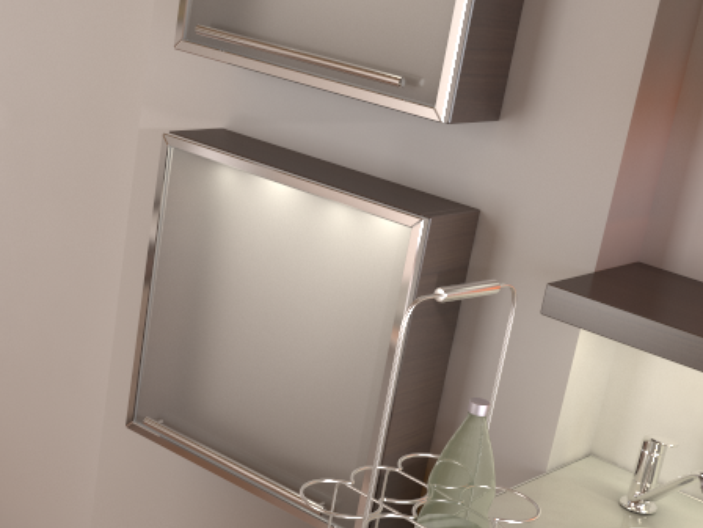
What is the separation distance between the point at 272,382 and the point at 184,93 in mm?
640

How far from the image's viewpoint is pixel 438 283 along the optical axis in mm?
2335

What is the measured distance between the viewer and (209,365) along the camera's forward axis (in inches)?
101

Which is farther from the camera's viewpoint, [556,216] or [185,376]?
[185,376]

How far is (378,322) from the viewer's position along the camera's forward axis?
7.63 ft

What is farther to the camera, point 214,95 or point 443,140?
point 214,95

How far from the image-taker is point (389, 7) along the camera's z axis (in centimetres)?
225

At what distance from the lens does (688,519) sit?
2264 millimetres

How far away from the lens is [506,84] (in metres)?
2.31

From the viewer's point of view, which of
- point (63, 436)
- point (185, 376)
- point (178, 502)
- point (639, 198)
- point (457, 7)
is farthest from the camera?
point (63, 436)

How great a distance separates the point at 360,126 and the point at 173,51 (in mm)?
480

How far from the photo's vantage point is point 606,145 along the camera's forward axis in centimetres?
222

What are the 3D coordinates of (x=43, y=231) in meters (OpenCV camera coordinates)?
(-0.74, -0.08, 3.30)

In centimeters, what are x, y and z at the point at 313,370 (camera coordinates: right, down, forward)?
(-7, 18, 242)

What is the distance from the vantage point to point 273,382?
248cm

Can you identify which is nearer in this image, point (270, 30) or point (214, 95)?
point (270, 30)

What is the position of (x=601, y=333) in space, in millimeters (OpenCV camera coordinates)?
(367, 105, 2092)

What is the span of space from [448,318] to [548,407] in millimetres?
226

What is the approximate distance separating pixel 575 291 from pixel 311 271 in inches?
19.4

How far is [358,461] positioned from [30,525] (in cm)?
139

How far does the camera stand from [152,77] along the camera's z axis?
2.81m

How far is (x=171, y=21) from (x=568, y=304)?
42.3 inches

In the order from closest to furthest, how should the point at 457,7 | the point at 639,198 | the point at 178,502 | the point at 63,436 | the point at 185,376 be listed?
the point at 457,7 → the point at 639,198 → the point at 185,376 → the point at 178,502 → the point at 63,436
